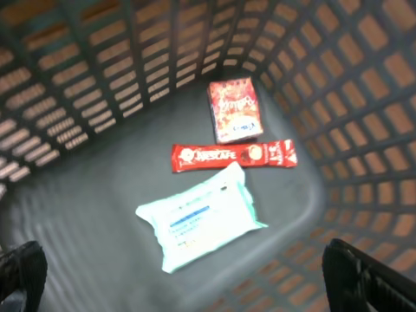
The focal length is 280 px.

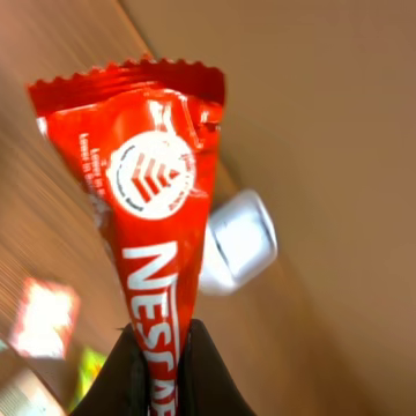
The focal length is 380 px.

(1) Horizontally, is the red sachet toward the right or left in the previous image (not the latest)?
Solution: right
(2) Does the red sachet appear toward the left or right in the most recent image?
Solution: left
